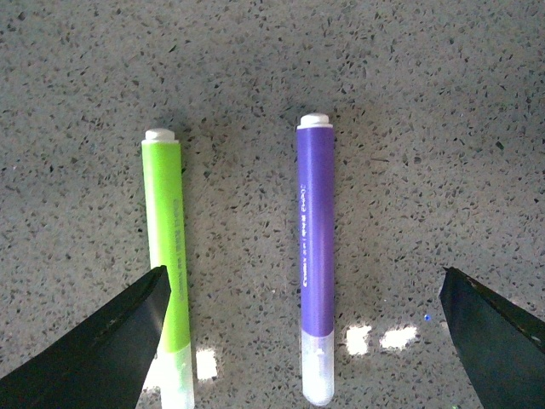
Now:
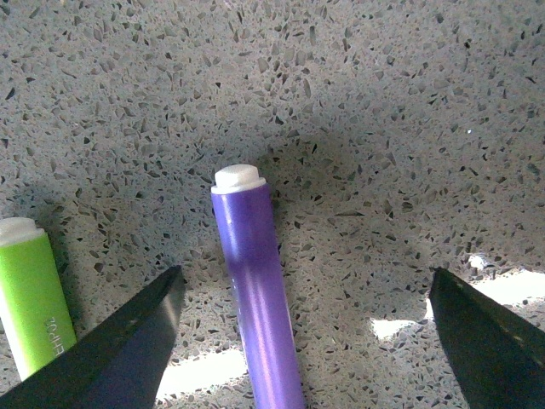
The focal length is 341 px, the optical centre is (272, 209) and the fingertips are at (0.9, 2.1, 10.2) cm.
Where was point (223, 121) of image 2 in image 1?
[308, 85]
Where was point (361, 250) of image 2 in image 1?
[384, 185]
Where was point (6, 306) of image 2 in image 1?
[152, 186]
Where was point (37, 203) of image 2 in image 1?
[174, 123]
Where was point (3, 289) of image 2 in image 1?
[152, 171]
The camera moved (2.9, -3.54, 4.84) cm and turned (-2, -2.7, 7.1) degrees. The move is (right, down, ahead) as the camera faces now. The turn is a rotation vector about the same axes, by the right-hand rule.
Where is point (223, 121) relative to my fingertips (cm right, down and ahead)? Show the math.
Same point in image 1: (308, 85)
Lens distortion: small
Corrected for the turn = (308, 85) rotated by (2, 2.7, -7.1) degrees = (308, 66)
Parallax in x = 308 - 223 = 85 px
Pixels from centre = 308 - 272 = 36 px
Depth = (focal length * move right - pixels from centre * move ahead) / parallax = (341 * 2.9 - 36 * 4.84) / 85 = (988.9 - 174.24) / 85 = 814.66 / 85 = 9.6 cm
Right of the camera = (x - centre x) * depth / focal length = (223 - 272) * 9.6 / 341 = -1.4 cm
Down from the camera = (y - centre y) * depth / focal length = (121 - 209) * 9.6 / 341 = -2.5 cm
From the fingertips = (right, down, depth) - fingertips = (-1.4, -2.5, 9.6) - (0.9, 2.1, 10.2) = (-2.3, -4.6, -0.6) cm
Is that point where the fingertips would close? no
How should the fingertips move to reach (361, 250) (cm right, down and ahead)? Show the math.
Same point in image 1: (384, 185)
Lens distortion: small
Corrected for the turn = (384, 185) rotated by (2, 2.7, -7.1) degrees = (398, 158)
Parallax in y = 158 - 250 = -92 px
Pixels from centre = 158 - 209 = -51 px
Depth = (focal length * move down - pixels from centre * move ahead) / parallax = (341 * (-3.54) - (-51) * 4.84) / (-92) = (-1207.14 - (-246.84)) / (-92) = -960.3 / (-92) = 10.4 cm
Right of the camera = (x - centre x) * depth / focal length = (361 - 272) * 10.4 / 341 = 2.7 cm
Down from the camera = (y - centre y) * depth / focal length = (250 - 209) * 10.4 / 341 = 1.3 cm
From the fingertips = (right, down, depth) - fingertips = (2.7, 1.3, 10.4) - (0.9, 2.1, 10.2) = (1.8, -0.8, 0.2) cm
Is that point where the fingertips would close? maybe
